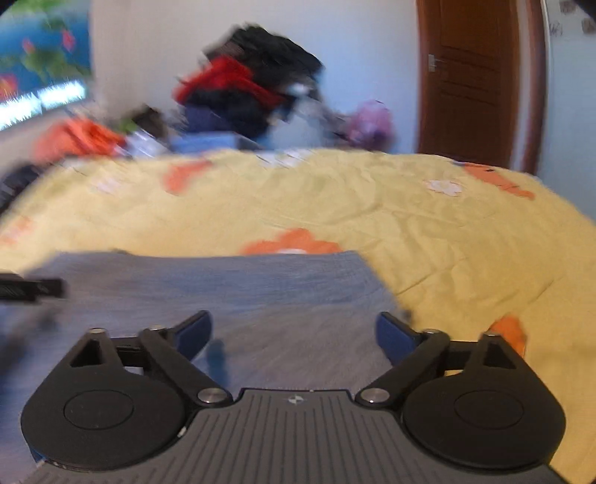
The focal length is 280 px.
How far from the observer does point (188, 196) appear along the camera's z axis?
1.285 feet

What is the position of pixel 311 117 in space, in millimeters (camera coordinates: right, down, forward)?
(112, -816, 1591)

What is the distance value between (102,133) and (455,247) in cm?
108.4

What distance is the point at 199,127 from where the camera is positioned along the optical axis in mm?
1389

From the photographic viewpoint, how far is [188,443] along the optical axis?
39 millimetres

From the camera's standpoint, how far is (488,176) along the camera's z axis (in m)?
0.42

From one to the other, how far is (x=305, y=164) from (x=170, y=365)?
1.418ft

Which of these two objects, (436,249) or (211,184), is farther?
(211,184)

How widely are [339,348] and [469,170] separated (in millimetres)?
476

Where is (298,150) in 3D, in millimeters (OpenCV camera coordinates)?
(10, -202, 542)

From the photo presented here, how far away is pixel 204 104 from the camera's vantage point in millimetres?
1389

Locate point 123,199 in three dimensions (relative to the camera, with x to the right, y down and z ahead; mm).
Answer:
(-290, -85, 403)

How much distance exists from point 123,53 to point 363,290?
3.11 metres

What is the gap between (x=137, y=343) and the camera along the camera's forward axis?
0.08m

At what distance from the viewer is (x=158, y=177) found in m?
0.46

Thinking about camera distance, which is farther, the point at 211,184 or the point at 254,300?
the point at 211,184

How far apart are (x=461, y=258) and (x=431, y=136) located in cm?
204.2

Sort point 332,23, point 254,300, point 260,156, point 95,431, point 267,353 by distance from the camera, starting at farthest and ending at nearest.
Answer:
point 332,23, point 260,156, point 254,300, point 267,353, point 95,431

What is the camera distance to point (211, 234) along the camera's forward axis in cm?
30.5

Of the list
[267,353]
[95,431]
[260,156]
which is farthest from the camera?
[260,156]

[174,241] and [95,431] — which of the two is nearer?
[95,431]

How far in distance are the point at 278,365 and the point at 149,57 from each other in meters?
2.95

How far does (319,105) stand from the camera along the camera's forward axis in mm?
1609
